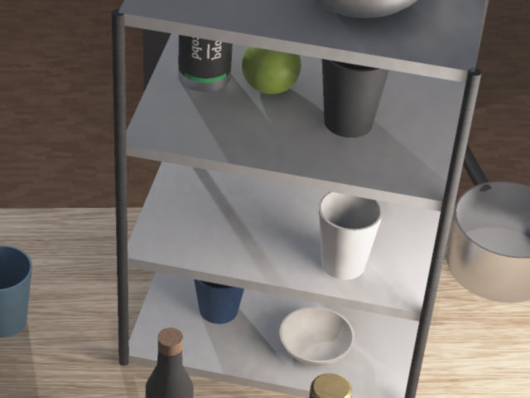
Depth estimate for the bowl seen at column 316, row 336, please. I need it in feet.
6
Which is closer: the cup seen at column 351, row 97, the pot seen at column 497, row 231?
cup
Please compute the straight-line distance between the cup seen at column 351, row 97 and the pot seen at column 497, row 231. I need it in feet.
2
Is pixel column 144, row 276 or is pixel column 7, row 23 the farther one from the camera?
pixel column 7, row 23
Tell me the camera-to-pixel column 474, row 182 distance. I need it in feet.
7
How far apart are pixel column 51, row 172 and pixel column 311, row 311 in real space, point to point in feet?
5
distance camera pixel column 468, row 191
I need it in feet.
7
